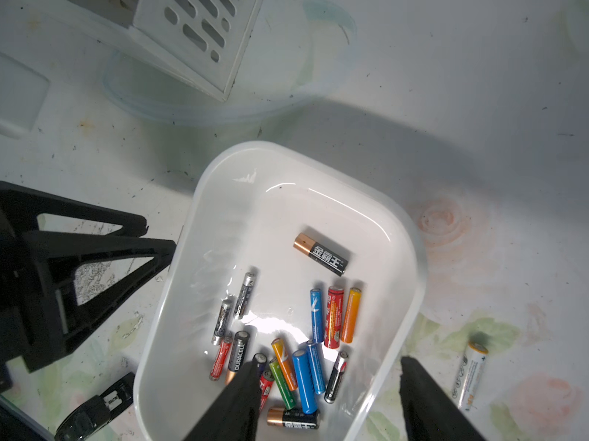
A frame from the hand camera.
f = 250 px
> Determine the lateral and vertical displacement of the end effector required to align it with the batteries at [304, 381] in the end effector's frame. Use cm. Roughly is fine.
2cm left, 13cm down
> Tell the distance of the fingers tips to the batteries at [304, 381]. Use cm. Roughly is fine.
~15cm
